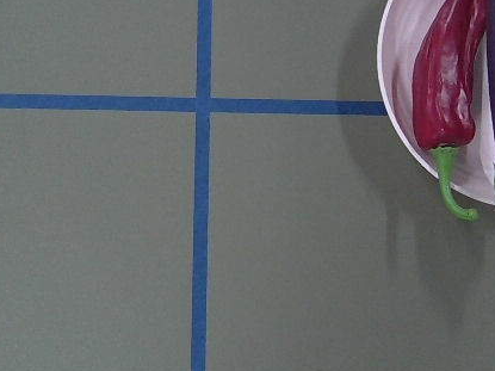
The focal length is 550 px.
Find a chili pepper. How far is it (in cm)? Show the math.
Location: (444, 65)
Endpoints: (413, 84), (471, 87)
Size in the image = √((471 - 413)² + (87 - 84)²) = 58 px
True size ≈ 3.7 cm
Depth = focal length × true size / size in the image = 550 × 3.7 / 58 = 35.1 cm
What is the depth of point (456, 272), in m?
0.392
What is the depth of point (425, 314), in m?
0.390
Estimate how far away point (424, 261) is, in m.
0.391
